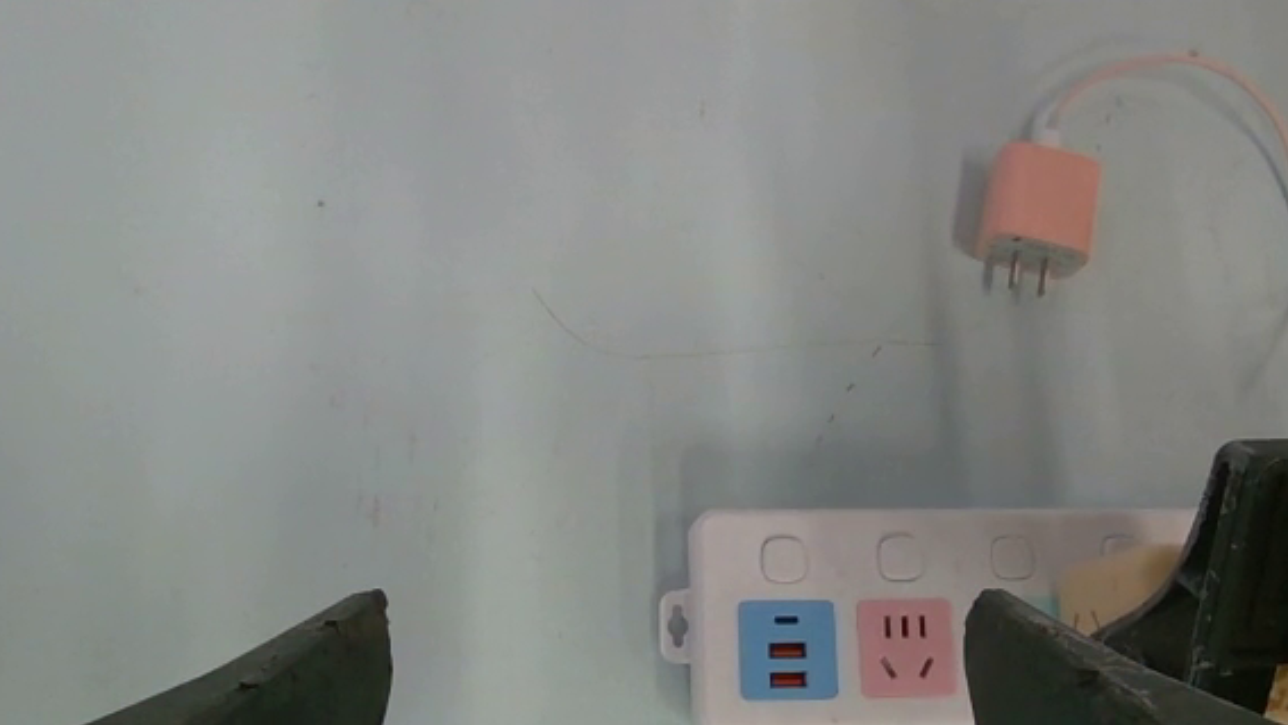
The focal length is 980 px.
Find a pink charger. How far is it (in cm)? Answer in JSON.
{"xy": [1030, 212], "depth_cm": 38.6}
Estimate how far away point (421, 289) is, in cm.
38.5
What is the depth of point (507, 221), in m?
0.395
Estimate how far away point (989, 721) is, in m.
0.138
